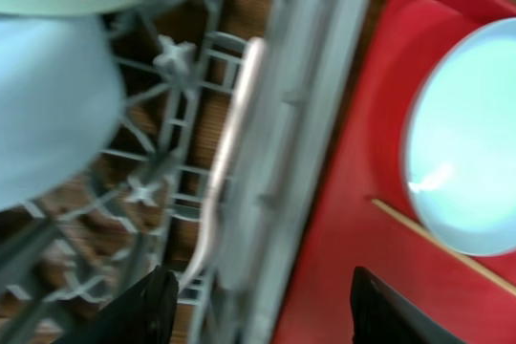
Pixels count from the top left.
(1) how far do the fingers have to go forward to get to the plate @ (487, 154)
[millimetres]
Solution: 173 millimetres
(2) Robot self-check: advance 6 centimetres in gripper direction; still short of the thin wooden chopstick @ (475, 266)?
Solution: yes
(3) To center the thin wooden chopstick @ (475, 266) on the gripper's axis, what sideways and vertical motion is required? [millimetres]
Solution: right: 199 millimetres, down: 134 millimetres
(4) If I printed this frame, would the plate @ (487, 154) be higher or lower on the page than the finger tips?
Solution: higher
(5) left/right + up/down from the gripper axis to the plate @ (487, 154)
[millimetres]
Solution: right: 192 millimetres, down: 29 millimetres
